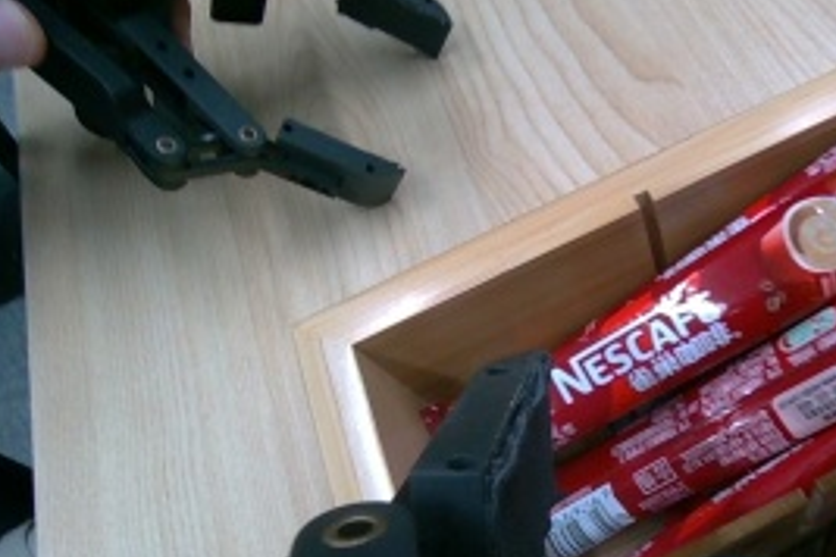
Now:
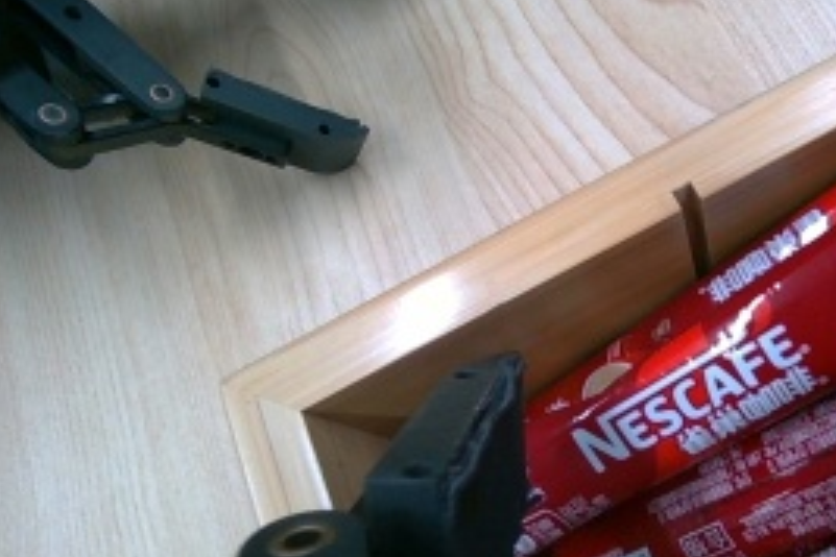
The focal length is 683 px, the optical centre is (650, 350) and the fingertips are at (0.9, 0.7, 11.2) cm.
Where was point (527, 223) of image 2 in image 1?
[522, 219]
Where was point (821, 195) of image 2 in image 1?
[748, 207]
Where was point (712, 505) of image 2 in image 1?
[660, 446]
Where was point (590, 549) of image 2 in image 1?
[564, 486]
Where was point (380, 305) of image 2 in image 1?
[404, 277]
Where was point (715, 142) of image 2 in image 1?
[664, 163]
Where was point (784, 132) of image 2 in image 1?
[715, 157]
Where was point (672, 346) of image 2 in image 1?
[628, 307]
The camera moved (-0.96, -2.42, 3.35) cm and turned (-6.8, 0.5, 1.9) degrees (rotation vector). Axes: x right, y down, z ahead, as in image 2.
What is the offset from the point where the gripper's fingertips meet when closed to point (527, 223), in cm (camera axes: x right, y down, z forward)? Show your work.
In image 1: (522, 219)
Lens distortion: small
With the camera's turn undone = (522, 219) rotated by (6.8, -0.5, -1.9) degrees = (506, 137)
Disparity in y = 137 − 223 = -86 px
Pixels from centre = 137 − 350 = -213 px
Depth = (focal length × move down − pixels from centre × move ahead) / disparity = (683 × (-2.42) − (-213) × 3.35) / (-86) = (-1652.86 − (-713.55)) / (-86) = -939.31 / (-86) = 10.9 cm
Right of the camera = (x − centre x) × depth / focal length = (527 − 650) × 10.9 / 683 = -2.0 cm
Down from the camera = (y − centre y) × depth / focal length = (223 − 350) × 10.9 / 683 = -2.0 cm
Offset = (right, down, depth) − fingertips = (-2.0, -2.0, 10.9) − (0.9, 0.7, 11.2) = (-2.9, -2.7, -0.3) cm
Between the fingers? no
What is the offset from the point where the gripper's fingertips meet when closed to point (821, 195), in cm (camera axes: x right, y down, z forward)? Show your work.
In image 1: (748, 207)
Lens distortion: small
With the camera's turn undone = (748, 207) rotated by (6.8, -0.5, -1.9) degrees = (739, 117)
Disparity in x = 739 − 821 = -82 px
Pixels from centre = 739 − 650 = 89 px
Depth = (focal length × move right − pixels from centre × move ahead) / disparity = (683 × (-0.96) − 89 × 3.35) / (-82) = (-655.68 − 298.15) / (-82) = -953.83 / (-82) = 11.6 cm
Right of the camera = (x − centre x) × depth / focal length = (821 − 650) × 11.6 / 683 = 2.9 cm
Down from the camera = (y − centre y) × depth / focal length = (195 − 350) × 11.6 / 683 = -2.6 cm
Offset = (right, down, depth) − fingertips = (2.9, -2.6, 11.6) − (0.9, 0.7, 11.2) = (2.0, -3.3, 0.4) cm
Between the fingers? no
